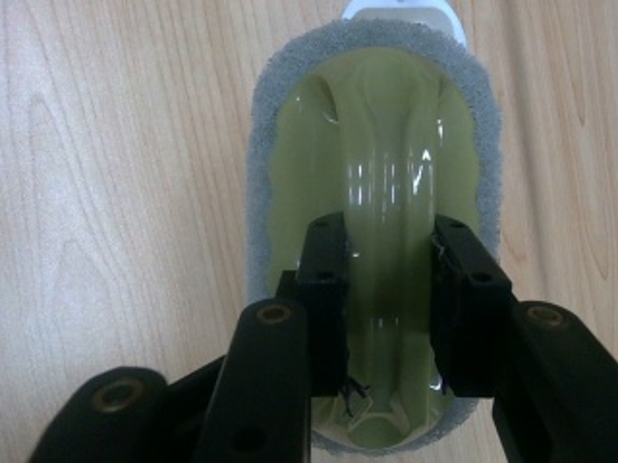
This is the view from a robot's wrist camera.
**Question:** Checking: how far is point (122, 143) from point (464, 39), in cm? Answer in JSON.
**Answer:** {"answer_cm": 18.0}

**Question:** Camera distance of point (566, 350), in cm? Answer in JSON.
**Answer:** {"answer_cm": 6.0}

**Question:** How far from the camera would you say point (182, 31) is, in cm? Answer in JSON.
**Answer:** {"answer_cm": 19.0}

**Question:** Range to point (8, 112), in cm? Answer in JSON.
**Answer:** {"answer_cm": 17.6}

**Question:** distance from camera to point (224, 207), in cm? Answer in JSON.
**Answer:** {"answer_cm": 19.6}

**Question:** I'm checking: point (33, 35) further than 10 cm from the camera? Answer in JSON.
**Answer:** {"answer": true}

